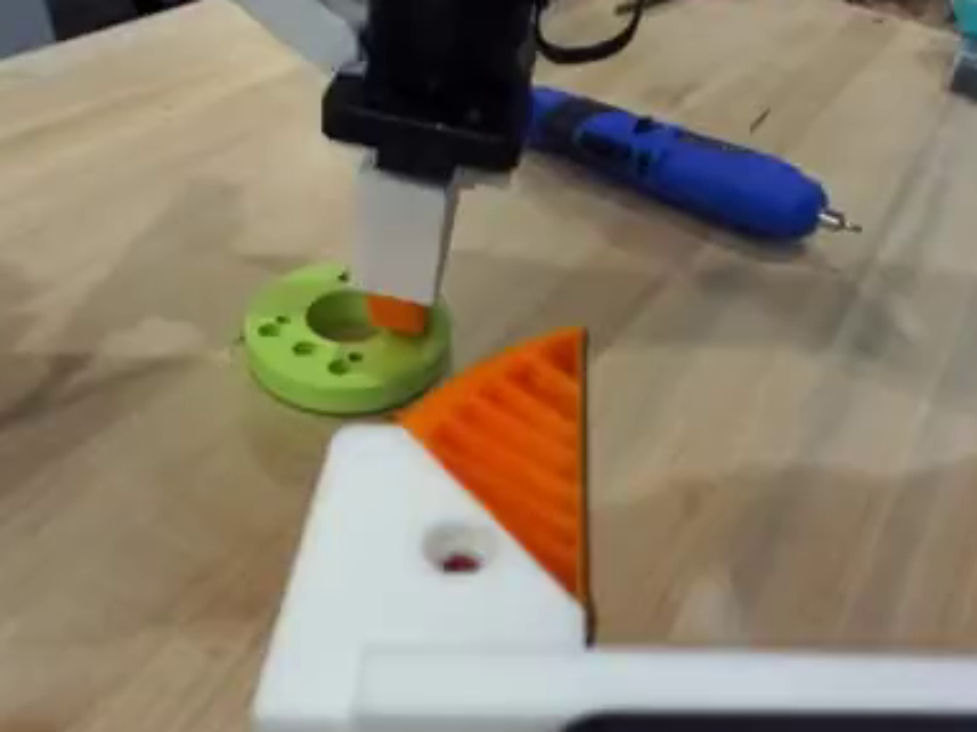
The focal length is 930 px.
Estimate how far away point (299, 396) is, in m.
0.381
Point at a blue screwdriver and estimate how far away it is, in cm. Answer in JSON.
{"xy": [735, 187], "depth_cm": 52.4}
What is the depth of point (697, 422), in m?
0.416
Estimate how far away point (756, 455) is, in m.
0.403
